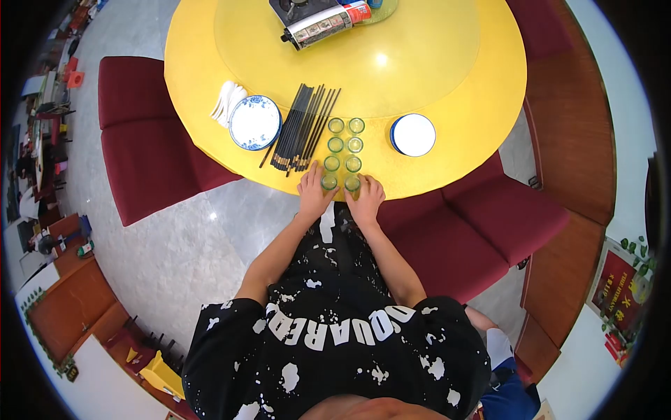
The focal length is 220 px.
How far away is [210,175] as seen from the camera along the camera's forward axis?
843 mm

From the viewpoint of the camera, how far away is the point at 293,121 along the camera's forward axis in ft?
1.945

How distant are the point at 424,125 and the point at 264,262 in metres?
0.499

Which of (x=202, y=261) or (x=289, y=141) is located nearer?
(x=289, y=141)

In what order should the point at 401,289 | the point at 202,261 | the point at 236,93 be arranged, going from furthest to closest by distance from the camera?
the point at 202,261, the point at 236,93, the point at 401,289

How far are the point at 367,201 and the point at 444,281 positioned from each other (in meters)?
0.457

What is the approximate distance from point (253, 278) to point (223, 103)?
538 millimetres

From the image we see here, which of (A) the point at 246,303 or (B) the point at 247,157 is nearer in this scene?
(A) the point at 246,303

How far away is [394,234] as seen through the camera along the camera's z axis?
3.432 ft

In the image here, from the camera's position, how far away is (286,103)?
579 mm

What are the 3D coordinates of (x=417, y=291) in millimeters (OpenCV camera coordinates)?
(181, 181, 416)

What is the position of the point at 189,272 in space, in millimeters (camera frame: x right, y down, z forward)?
(-1415, 639, 1711)

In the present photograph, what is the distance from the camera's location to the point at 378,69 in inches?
21.47

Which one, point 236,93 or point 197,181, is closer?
point 236,93

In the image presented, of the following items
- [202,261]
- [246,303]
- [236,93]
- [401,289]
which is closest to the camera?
[246,303]

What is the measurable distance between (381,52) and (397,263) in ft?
2.008

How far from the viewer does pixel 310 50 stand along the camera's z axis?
20.68 inches

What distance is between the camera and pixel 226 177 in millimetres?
841

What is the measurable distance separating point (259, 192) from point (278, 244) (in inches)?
43.19

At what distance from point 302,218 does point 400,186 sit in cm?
31.2

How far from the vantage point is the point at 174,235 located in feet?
5.252

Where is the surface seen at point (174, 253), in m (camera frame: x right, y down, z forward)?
(-1.554, 0.450, 1.648)

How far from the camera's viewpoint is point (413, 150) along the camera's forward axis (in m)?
0.518
